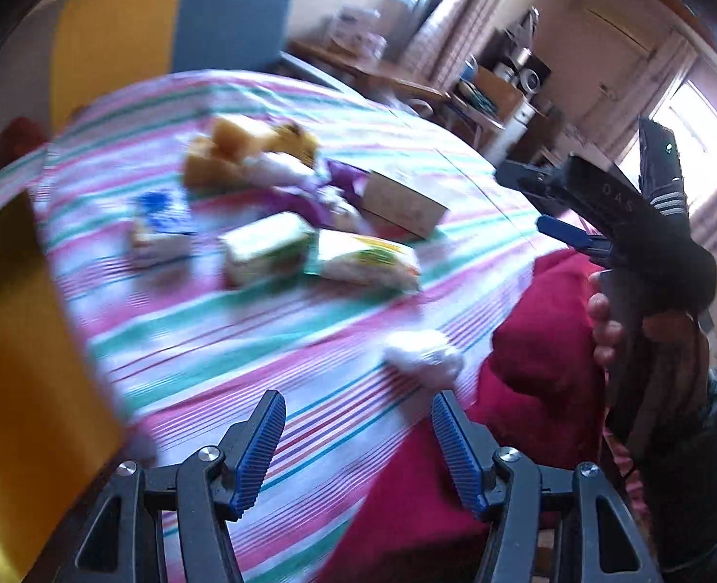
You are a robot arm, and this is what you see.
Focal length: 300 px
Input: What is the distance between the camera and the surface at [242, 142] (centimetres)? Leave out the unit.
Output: 25.4
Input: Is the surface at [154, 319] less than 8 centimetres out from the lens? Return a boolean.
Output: false
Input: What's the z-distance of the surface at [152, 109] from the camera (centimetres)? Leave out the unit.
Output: 29.6
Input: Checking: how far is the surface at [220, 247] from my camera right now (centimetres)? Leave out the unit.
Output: 24.2
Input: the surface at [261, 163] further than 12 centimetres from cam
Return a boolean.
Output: true
